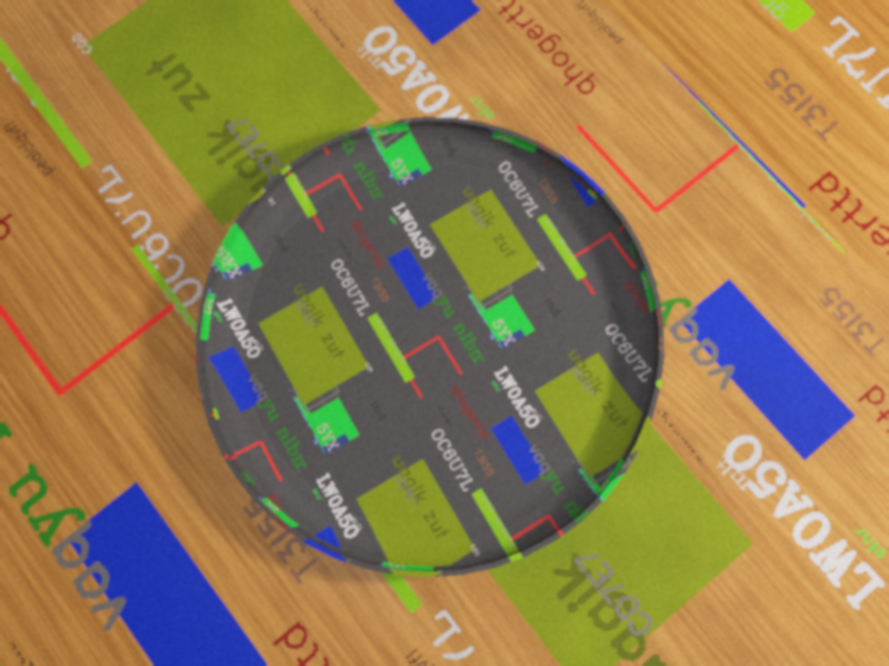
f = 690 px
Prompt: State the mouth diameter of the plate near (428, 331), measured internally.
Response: 6.6 in

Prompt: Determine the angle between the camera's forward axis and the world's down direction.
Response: 11 deg

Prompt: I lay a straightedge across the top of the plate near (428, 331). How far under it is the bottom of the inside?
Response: 0.4 in

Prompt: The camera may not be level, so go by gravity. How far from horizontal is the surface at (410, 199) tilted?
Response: 0 deg

